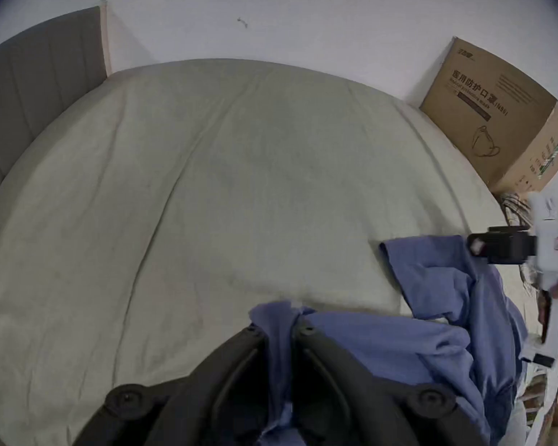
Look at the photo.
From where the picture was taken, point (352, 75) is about 726 mm away.
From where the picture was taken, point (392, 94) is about 782 mm away.
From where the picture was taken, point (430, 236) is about 241 mm away.
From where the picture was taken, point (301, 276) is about 180 mm away.
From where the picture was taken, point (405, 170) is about 335 mm away.
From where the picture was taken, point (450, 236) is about 243 mm away.
